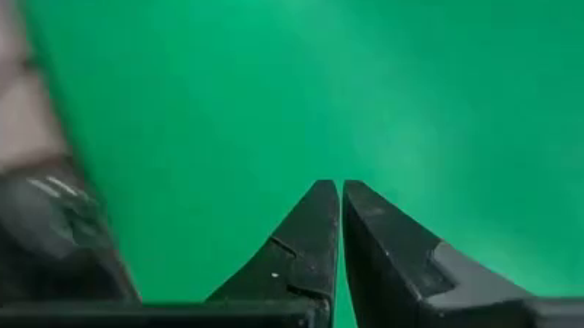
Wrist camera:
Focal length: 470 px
The estimated depth of pixel column 329, row 212 from the camera is 8.9 centimetres.
The estimated depth of pixel column 363, row 32 from the camera is 37.3 centimetres.
The estimated depth of pixel column 121, row 82 from the camera is 48.3 centimetres.
The estimated depth of pixel column 256, row 18 from the camera is 41.8 centimetres.
